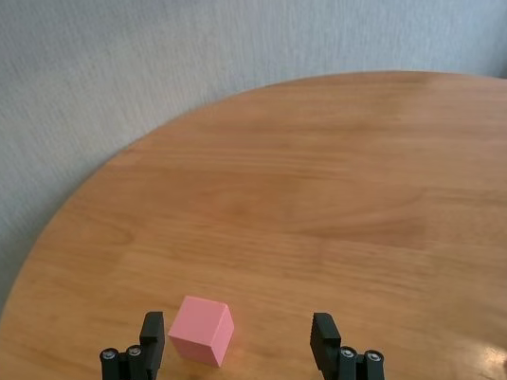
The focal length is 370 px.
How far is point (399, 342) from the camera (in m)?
0.230
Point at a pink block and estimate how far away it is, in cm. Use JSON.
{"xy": [202, 330], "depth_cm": 22.9}
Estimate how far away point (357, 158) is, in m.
0.367
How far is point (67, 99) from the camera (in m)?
0.404
